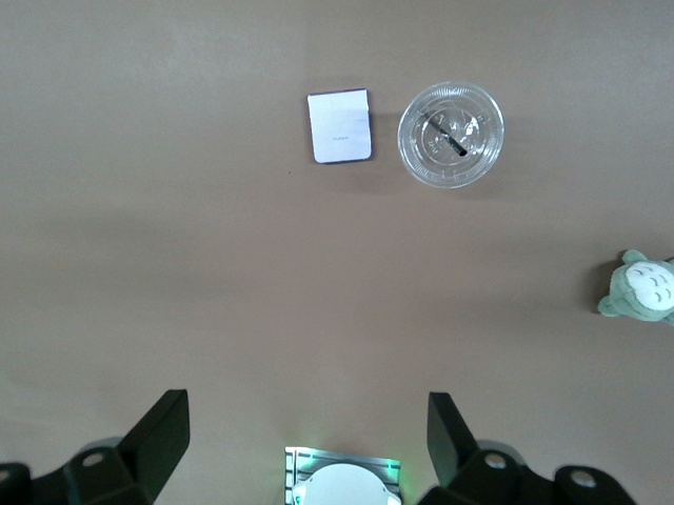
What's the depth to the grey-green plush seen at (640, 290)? 48.7 cm.
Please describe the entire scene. A plain, greyish-beige surface is seen from above, with a flat white rectangular object and a round clear dish holding a small dark stick near the top. A grey-green plush toy with a pale belly lies at the right edge. Two black gripper fingers and a white device with greenish light appear along the bottom.
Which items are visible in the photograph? White rectangular object, clear dish, dark stick, plush toy, black gripper fingers, white device
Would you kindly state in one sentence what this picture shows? The picture shows a robot gripper's view of a plain surface bearing a white rectangular object, a clear round dish and a small plush toy.
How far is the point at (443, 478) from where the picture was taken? 12.6 cm.
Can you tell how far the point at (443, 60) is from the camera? 49.4 cm.
